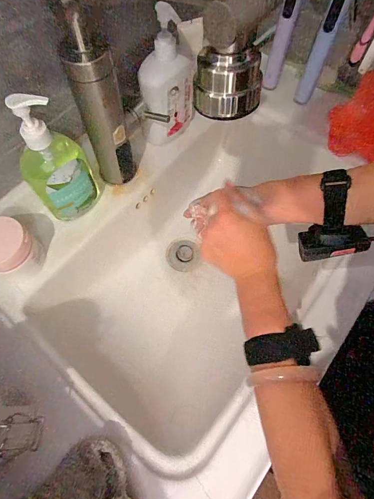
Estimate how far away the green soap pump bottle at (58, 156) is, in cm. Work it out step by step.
Edges: (6, 96), (86, 212)
Real span ≈ 18.1 cm
Apparent span = √((86 - 6)² + (212 - 96)²) = 141 px
Focal length ≈ 290 px
Depth = focal length × real span / apparent span = 290 × 18.1 / 141 = 37.2 cm
